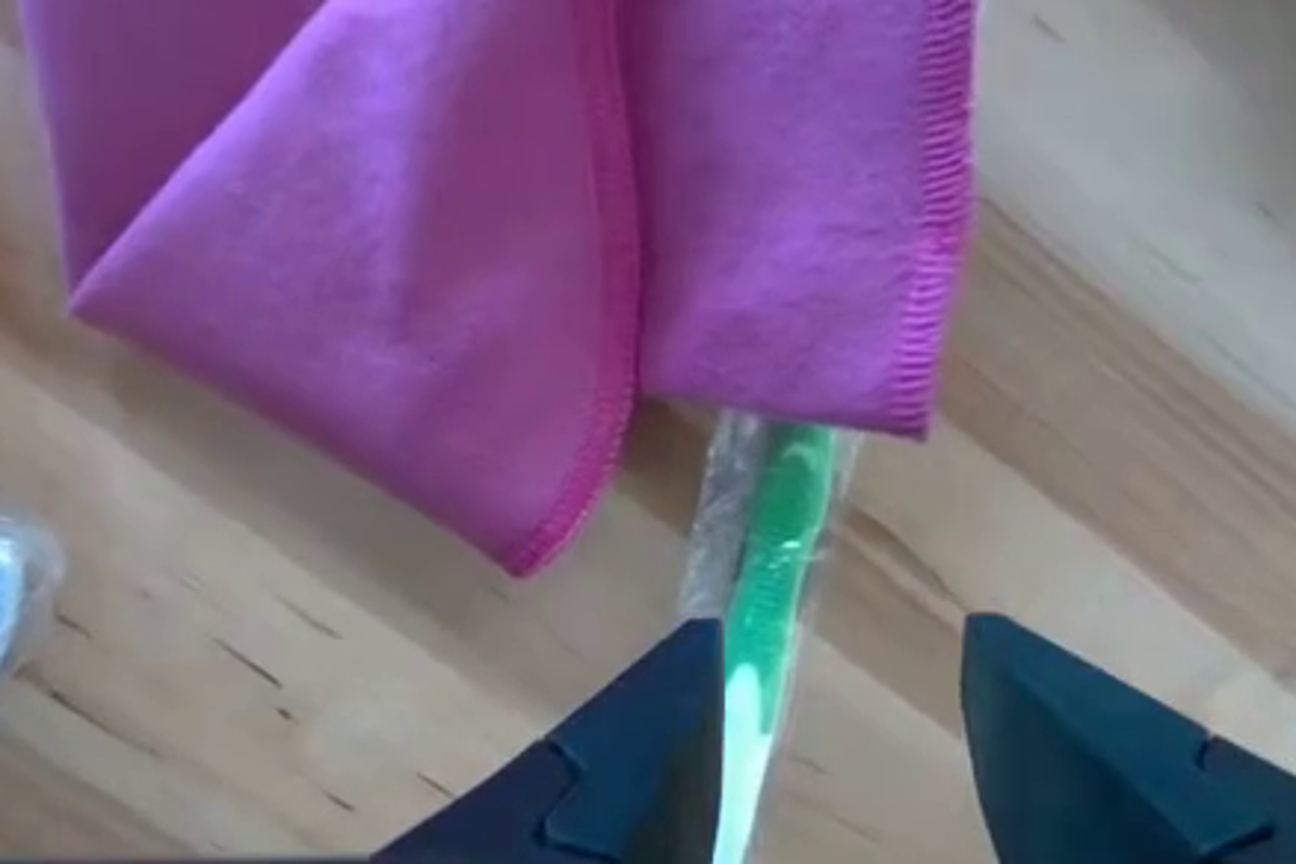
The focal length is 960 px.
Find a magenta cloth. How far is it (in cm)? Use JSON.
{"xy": [513, 173], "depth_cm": 14.0}
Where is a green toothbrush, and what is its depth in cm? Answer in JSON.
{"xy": [770, 557], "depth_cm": 16.1}
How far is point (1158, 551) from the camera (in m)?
0.17
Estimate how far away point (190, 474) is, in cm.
15.9
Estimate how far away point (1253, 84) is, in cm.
15.5
